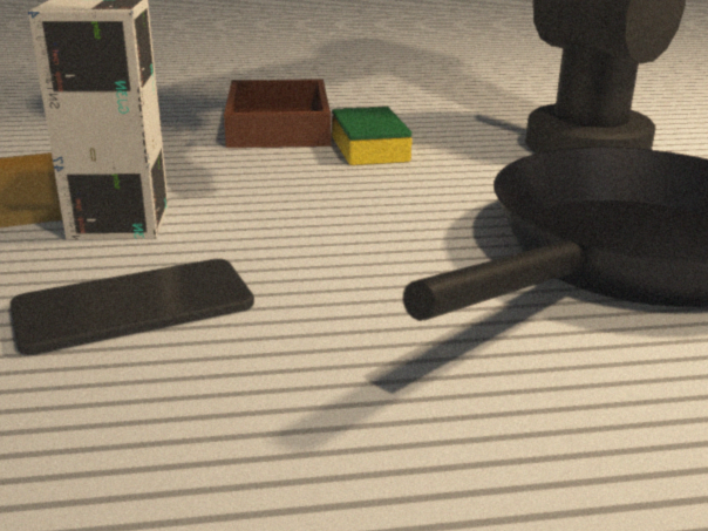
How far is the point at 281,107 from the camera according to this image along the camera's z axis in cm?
98.2

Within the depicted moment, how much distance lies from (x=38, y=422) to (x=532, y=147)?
585mm

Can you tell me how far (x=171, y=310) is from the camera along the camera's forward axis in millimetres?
520

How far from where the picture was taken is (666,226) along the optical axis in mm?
662

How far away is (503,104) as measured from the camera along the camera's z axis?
1019 millimetres

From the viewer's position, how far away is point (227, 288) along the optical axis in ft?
1.795

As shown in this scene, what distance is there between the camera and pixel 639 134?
79.7 centimetres

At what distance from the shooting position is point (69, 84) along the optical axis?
58.1 cm

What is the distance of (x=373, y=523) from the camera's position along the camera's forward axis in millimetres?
363

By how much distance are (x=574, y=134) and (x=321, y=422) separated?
0.487 metres

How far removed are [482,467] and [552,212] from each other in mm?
341

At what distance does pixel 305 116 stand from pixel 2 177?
30.3 centimetres

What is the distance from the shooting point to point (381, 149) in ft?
2.623

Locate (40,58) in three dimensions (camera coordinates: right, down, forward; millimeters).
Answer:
(-225, -149, 571)

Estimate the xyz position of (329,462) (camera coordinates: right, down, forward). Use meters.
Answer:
(-0.012, 0.099, 0.400)

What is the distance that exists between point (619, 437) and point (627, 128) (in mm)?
473

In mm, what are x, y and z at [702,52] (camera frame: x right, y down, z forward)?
(584, -357, 1335)
